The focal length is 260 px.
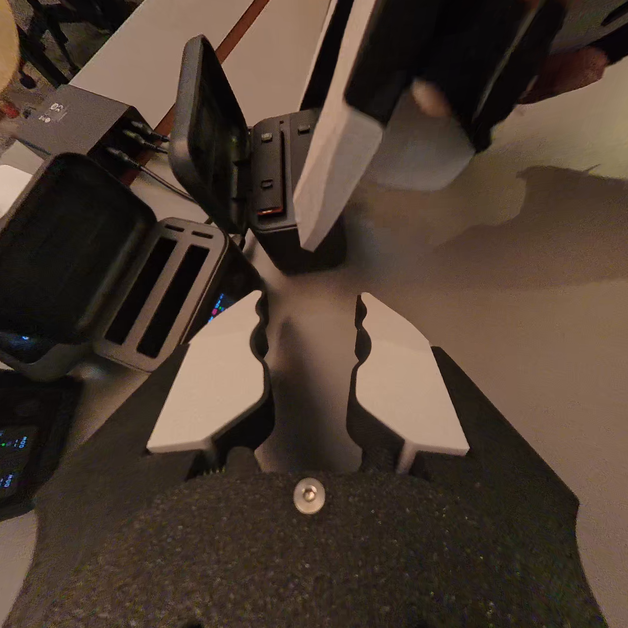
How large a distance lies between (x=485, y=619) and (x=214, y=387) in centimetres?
6.8

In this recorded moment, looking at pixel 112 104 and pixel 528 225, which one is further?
pixel 112 104

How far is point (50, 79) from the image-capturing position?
1.218 m

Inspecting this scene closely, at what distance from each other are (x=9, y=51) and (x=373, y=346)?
0.229 m

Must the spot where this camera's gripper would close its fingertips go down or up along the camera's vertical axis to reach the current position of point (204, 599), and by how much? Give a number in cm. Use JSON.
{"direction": "down", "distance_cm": 5.0}

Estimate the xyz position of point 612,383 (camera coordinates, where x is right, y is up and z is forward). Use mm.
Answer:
(140, -33, 124)

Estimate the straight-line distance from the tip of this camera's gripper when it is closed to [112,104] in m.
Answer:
0.247

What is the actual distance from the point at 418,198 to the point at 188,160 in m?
0.140

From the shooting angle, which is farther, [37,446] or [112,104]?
[112,104]

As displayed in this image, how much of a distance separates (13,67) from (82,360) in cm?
16.4

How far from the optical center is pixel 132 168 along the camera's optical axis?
0.230m

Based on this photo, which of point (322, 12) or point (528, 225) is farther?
point (322, 12)

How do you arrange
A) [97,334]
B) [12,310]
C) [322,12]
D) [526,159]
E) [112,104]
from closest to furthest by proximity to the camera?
1. [12,310]
2. [97,334]
3. [526,159]
4. [112,104]
5. [322,12]

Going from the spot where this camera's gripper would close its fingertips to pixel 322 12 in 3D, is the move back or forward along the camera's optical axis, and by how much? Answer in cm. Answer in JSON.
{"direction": "forward", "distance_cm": 10.8}

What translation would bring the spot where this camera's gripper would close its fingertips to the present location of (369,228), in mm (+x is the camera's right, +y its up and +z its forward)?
(37, 47, 28)

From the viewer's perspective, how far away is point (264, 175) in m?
0.127

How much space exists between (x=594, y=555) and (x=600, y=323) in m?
0.101

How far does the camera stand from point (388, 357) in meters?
0.087

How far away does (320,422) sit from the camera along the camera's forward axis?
141mm

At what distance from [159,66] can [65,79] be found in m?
1.616

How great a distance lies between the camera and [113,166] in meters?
0.220

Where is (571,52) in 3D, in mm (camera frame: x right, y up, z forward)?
(93, 94, 95)

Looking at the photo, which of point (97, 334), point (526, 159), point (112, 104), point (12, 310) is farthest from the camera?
point (112, 104)

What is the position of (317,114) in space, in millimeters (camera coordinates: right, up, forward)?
(2, 102, 135)

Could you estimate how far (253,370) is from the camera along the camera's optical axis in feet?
0.264

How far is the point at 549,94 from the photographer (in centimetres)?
10.5

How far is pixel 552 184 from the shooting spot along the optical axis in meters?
0.159
